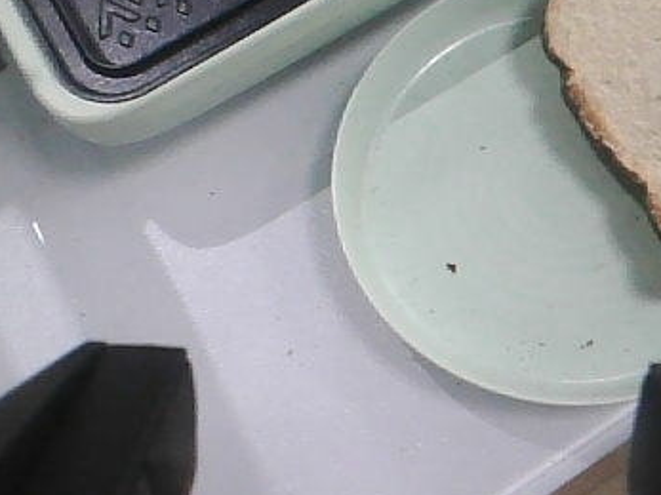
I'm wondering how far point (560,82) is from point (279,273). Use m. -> 0.136m.
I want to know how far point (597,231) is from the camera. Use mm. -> 361mm.
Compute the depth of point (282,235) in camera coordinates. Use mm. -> 386mm.
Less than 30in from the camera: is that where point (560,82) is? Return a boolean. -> True
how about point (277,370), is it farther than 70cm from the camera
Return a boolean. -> False
